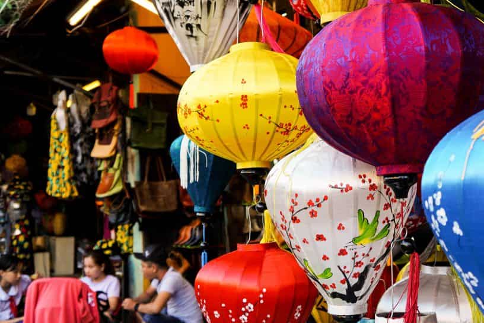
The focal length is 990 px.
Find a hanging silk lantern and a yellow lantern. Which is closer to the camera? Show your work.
Hanging silk lantern: pixel (396, 80), depth: about 180.3 cm
Yellow lantern: pixel (244, 108), depth: about 239.9 cm
Depths: 180.3 < 239.9
Closer: hanging silk lantern
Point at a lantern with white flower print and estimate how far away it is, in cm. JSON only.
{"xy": [336, 223], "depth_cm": 211.9}
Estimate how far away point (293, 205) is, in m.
2.15
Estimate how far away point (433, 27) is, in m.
1.82
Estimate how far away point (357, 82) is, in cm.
183.0
